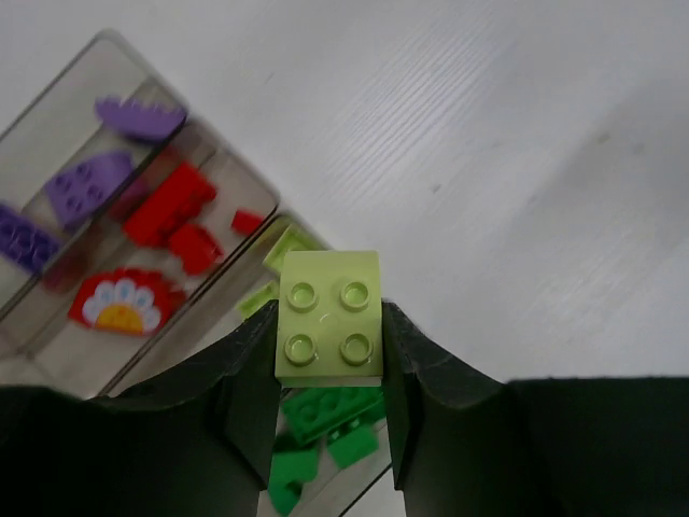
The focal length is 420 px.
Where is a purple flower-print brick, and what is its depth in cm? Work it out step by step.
Location: (152, 123)
Edge pixels: (95, 112), (177, 126)
Apparent span = √((177 - 95)² + (126 - 112)²) = 83 px
Actual span ≈ 5.7 cm
Depth = focal length · actual span / apparent span = 420 · 5.7 / 83 = 28.8 cm
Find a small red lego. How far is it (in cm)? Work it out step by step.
Location: (190, 242)
Edge pixels: (180, 228), (208, 267)
Apparent span = √((208 - 180)² + (267 - 228)²) = 48 px
Actual span ≈ 3.3 cm
Depth = focal length · actual span / apparent span = 420 · 3.3 / 48 = 28.9 cm
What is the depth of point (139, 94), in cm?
31.6
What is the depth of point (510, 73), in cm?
31.1
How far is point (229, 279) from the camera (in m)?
0.311
